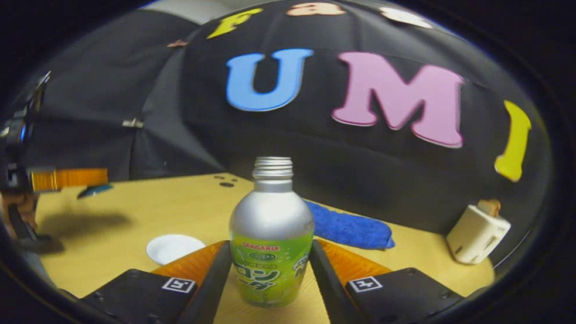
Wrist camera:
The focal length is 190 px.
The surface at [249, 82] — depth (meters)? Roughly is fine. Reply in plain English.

The z-distance from the camera to the surface at [249, 82] is 0.61 m.

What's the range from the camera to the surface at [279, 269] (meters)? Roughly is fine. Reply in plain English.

The depth of the surface at [279, 269] is 0.10 m.

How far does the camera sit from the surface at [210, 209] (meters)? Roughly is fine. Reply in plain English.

The camera's distance to the surface at [210, 209] comes out to 0.44 m.

